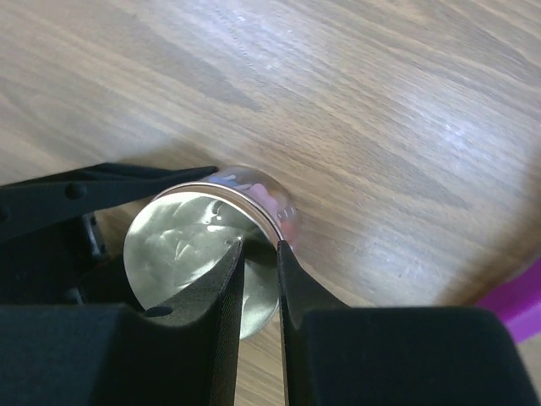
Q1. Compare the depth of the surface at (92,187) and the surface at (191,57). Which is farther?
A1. The surface at (191,57), it's more distant.

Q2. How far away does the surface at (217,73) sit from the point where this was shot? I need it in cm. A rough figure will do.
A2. The camera is 20cm from the surface at (217,73).

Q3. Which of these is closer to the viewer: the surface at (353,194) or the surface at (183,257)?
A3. The nearer one is the surface at (183,257).

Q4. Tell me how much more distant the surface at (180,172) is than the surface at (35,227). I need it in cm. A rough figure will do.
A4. Around 5cm deeper.

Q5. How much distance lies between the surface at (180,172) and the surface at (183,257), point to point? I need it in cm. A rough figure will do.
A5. 6cm or so.

